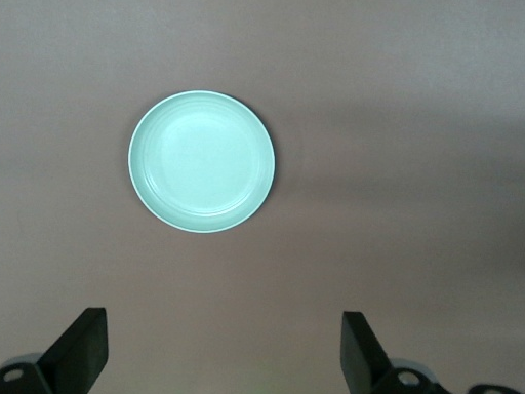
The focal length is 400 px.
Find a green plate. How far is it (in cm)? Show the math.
Location: (201, 161)
Edge pixels: (128, 162), (275, 162)
Span in the image = 275 - 128 = 147 px
True span ≈ 20.0 cm
Depth = focal length · true span / span in the image = 400 · 20.0 / 147 = 54.4 cm
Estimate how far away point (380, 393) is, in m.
0.100
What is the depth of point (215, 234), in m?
0.598
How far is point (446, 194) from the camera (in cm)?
58.4
